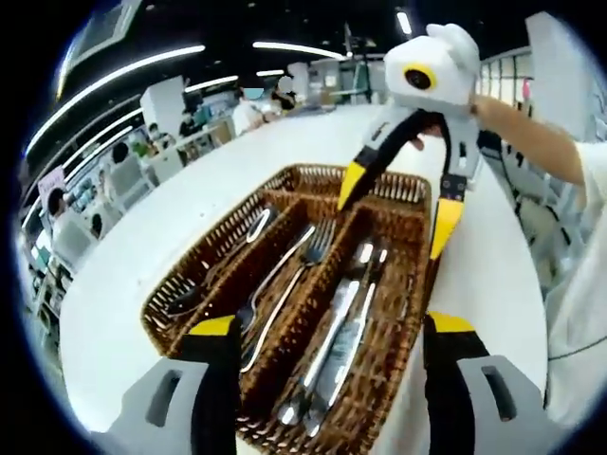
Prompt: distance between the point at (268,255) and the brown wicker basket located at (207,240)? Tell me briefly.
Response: 9.0 cm or so.

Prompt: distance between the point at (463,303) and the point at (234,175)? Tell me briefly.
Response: 56.9 cm or so.

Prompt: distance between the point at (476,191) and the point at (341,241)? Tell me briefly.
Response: 32.7 cm or so.

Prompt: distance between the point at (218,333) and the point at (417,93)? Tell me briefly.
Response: 21.2 cm or so.

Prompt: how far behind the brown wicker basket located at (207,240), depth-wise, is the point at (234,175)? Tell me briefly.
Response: Just about 27.2 cm.

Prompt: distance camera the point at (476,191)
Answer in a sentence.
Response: The point at (476,191) sits about 31.3 cm away.

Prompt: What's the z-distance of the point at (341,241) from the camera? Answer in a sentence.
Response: It's roughly 19.9 cm from the lens.

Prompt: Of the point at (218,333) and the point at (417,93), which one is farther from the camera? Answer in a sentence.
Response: The more distant is the point at (417,93).

